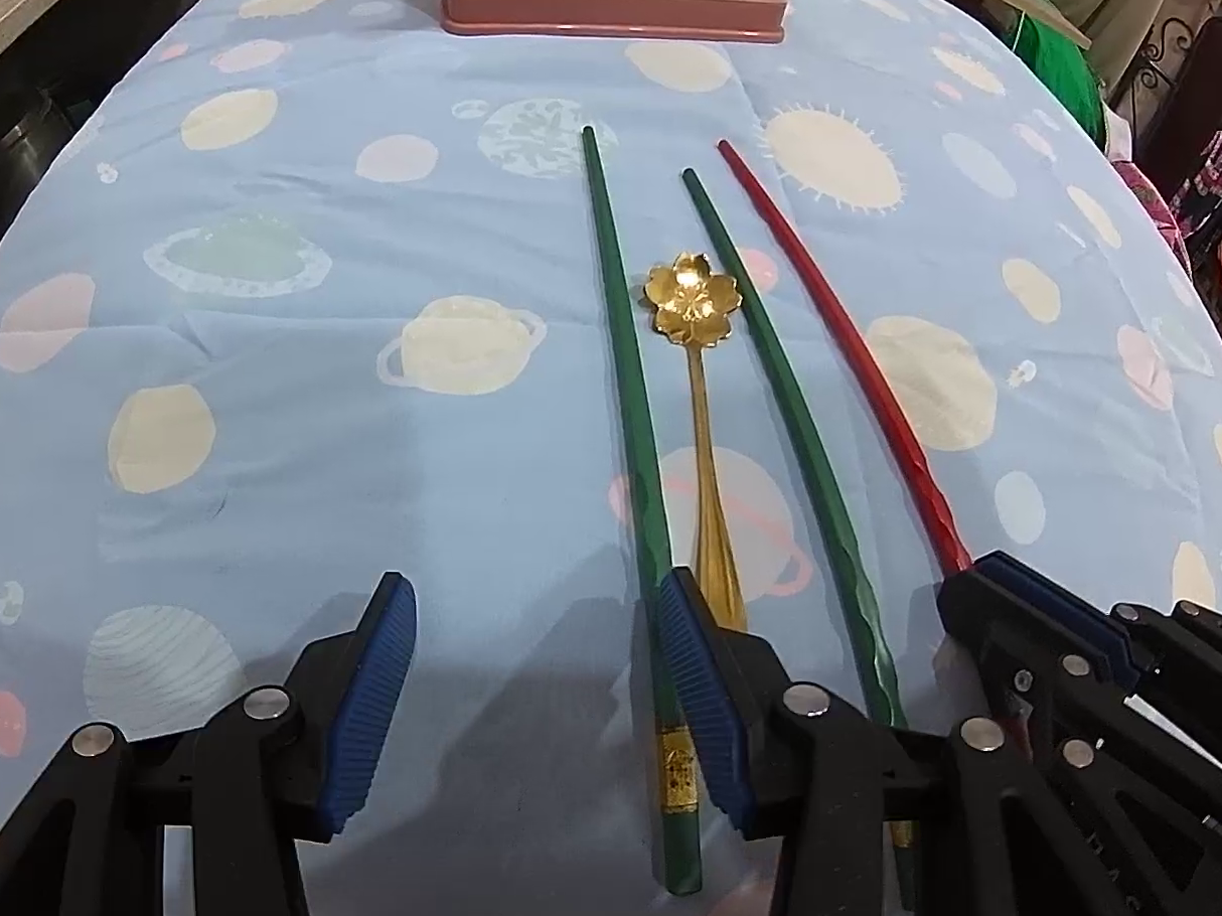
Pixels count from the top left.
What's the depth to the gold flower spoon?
17.1 centimetres
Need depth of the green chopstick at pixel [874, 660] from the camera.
12.6 centimetres
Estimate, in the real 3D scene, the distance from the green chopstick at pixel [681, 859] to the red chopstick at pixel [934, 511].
11.3 centimetres
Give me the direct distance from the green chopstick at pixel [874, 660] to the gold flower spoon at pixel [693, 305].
10.8 centimetres
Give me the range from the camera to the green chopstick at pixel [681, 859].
10.5 centimetres
